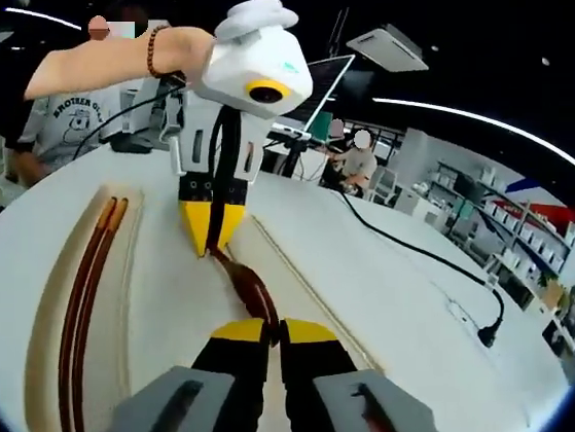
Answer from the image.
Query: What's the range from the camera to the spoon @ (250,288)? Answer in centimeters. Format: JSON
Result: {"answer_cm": 13.6}
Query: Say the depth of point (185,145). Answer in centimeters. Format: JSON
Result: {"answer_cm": 14.1}
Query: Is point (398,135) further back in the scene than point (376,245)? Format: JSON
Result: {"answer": true}
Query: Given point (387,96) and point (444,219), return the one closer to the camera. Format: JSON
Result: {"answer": "point (444,219)"}
